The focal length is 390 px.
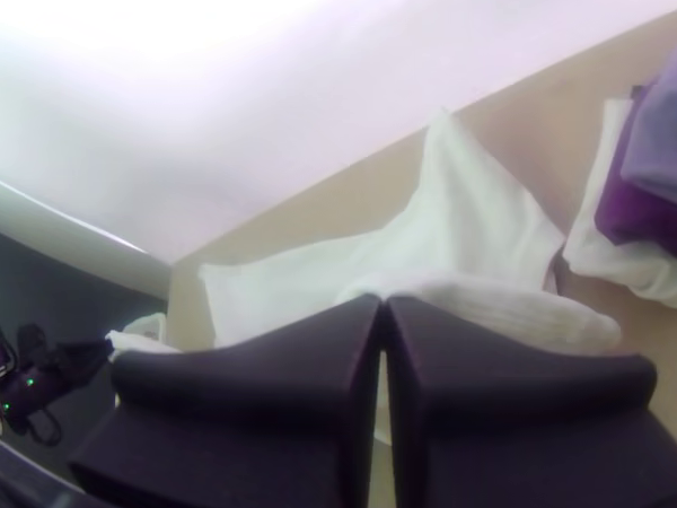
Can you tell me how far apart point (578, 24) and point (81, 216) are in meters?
1.313

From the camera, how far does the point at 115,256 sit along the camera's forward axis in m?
1.324

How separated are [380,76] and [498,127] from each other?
0.221 metres

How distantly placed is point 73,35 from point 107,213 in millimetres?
628

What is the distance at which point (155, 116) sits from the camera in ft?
2.056

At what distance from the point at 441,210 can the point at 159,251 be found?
1074 mm

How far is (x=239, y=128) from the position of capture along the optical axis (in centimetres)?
65.7

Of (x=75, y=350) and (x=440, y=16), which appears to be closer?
(x=75, y=350)

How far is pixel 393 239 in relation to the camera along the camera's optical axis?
444 millimetres

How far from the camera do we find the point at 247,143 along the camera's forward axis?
69.4 centimetres

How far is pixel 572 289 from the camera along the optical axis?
295 millimetres

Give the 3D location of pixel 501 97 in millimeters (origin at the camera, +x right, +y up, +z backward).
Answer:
(193, 184, -406)

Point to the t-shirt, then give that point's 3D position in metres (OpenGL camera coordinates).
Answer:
[477,221], at (0.127, 0.028, -0.338)

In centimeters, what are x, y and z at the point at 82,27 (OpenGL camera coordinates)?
(-42.2, 32.9, -43.5)

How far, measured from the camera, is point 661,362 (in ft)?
0.727

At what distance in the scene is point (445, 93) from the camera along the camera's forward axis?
0.556 meters

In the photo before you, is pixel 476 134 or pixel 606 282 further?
pixel 476 134

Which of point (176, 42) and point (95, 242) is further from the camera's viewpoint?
point (95, 242)
